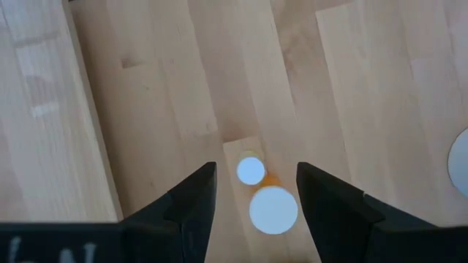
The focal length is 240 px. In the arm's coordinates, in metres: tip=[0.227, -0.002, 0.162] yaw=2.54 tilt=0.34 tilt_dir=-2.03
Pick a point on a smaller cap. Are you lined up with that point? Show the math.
Smaller cap: at (251, 167)
Going straight down, the gripper lands at: (248, 141)
Gap right in the image ≈ 0.002 m
Gap up in the image ≈ -0.020 m
Image right, in the arm's axes = (cos(yaw), sin(yaw)) = (cos(2.54), sin(2.54)) = (-0.824, 0.566)
Image up, in the arm's axes = (-sin(yaw), cos(yaw)) = (-0.566, -0.824)
Move = gap right * image right + gap up * image up = 0.002 * (-0.824, 0.566) + (-0.020) * (-0.566, -0.824) = (0.010, 0.018) m
Goal = tip + move = (0.227, -0.002) + (0.010, 0.018) = (0.237, 0.016) m
Length of the move = sqrt(0.010^2 + 0.018^2) = 0.021 m
Lined up (within 0.02 m)? 0.021 >= 0.02, so no
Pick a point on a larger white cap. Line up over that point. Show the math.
Larger white cap: at (273, 204)
Going straight down, the gripper lands at: (248, 141)
Gap right in the image ≈ 0.022 m
Gap up in the image ≈ -0.054 m
Image right, in the arm's axes = (cos(yaw), sin(yaw)) = (cos(2.54), sin(2.54)) = (-0.824, 0.566)
Image up, in the arm's axes = (-sin(yaw), cos(yaw)) = (-0.566, -0.824)
Move = gap right * image right + gap up * image up = 0.022 * (-0.824, 0.566) + (-0.054) * (-0.566, -0.824) = (0.012, 0.057) m
Goal = tip + move = (0.227, -0.002) + (0.012, 0.057) = (0.239, 0.055) m
Length of the move = sqrt(0.012^2 + 0.057^2) = 0.058 m
Lined up before the move (within 0.02 m)? 0.058 >= 0.02, so no
